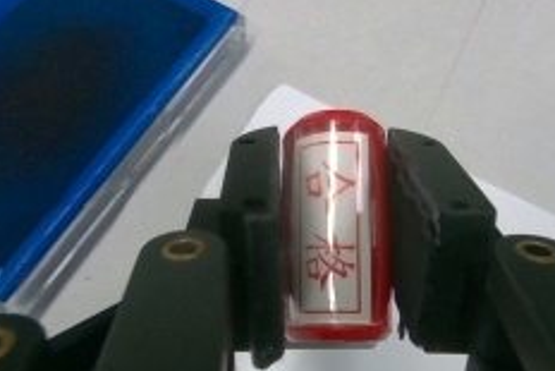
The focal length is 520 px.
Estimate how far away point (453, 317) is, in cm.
8.9
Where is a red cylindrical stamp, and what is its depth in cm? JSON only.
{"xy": [333, 144], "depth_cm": 10.6}
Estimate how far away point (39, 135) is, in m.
0.18
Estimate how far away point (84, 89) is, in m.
0.19
